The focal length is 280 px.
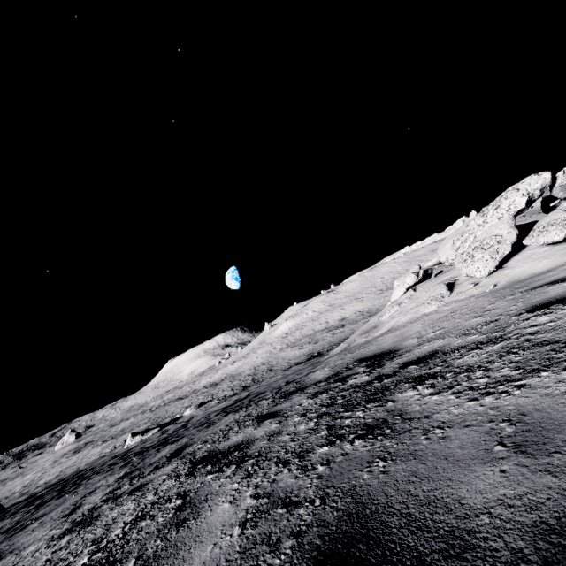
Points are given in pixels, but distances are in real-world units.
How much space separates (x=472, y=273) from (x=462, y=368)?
438 centimetres

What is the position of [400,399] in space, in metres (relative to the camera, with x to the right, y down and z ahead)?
(0.97, 0.96, 2.35)

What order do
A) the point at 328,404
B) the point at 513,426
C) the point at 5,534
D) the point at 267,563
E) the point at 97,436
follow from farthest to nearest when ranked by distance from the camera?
the point at 97,436
the point at 5,534
the point at 328,404
the point at 513,426
the point at 267,563

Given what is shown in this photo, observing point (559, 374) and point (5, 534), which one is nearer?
point (559, 374)

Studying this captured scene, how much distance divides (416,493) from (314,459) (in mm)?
933

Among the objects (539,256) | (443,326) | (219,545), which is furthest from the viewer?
(539,256)

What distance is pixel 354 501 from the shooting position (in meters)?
1.33

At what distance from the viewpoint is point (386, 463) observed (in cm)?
151

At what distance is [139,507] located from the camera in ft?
9.58

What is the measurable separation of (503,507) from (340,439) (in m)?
1.27

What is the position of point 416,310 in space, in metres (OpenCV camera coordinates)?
(3.18, 0.66, 6.75)

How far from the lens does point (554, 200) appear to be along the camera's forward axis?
7078 mm

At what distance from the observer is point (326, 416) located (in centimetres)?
284

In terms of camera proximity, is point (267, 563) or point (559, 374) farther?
point (559, 374)

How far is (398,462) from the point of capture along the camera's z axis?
1.48m

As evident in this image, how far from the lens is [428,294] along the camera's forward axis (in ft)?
23.6

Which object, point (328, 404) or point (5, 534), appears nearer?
point (328, 404)

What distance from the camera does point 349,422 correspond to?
7.79 feet

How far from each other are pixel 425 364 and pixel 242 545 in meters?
2.23

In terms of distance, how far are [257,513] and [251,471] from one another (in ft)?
2.38

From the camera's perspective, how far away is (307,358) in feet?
102

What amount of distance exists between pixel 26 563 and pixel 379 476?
4184mm

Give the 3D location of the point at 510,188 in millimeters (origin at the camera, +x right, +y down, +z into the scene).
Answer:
(5309, -2196, 6598)
